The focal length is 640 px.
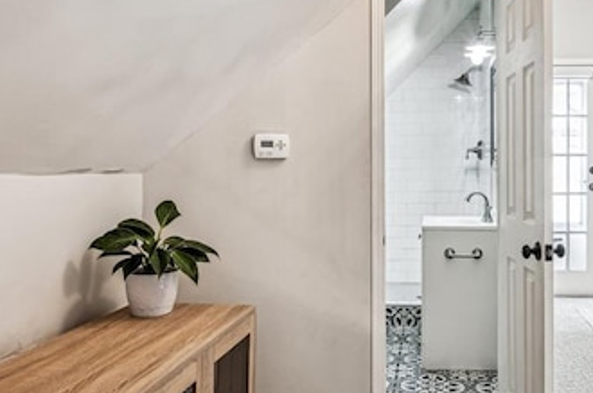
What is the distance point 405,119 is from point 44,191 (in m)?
3.89

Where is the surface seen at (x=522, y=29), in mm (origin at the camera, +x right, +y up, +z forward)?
(866, 644, 2348)

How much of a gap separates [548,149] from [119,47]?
142 centimetres

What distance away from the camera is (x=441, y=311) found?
3.50 meters

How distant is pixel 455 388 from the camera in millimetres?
3243

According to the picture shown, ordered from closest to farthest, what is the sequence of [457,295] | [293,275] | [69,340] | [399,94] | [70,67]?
1. [70,67]
2. [69,340]
3. [293,275]
4. [457,295]
5. [399,94]

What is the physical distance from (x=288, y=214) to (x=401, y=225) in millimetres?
3060

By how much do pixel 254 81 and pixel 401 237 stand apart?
10.7ft

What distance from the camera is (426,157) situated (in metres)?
5.30

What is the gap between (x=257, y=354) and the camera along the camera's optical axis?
247 centimetres

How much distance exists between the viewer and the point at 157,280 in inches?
77.2

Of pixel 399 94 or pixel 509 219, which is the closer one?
pixel 509 219

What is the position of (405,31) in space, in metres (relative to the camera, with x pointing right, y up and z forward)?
(0.75, 1.14, 4.31)

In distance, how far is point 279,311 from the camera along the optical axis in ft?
8.08

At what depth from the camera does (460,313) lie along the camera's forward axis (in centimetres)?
349

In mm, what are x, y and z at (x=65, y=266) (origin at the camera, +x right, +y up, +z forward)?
(-630, -191, 1942)

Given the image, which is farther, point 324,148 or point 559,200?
point 559,200

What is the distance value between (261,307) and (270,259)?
181 millimetres

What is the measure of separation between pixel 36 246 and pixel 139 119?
0.42m

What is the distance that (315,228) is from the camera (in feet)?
8.06

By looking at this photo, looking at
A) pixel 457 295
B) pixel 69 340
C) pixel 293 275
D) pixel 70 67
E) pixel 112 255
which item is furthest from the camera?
pixel 457 295

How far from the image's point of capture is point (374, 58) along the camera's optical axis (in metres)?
2.45
